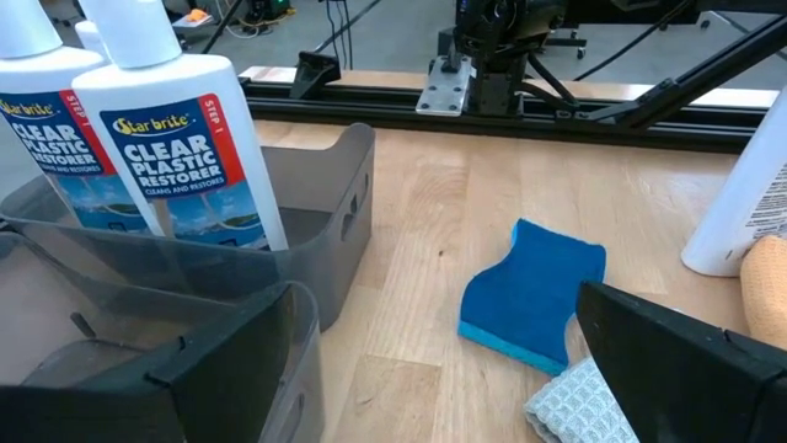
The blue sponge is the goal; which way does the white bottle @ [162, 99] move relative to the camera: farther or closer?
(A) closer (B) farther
(B)

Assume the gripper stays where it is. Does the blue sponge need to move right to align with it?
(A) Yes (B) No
(B)

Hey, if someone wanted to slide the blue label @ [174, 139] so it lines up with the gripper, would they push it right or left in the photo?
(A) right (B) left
(A)

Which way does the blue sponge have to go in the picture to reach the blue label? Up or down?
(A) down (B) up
(B)

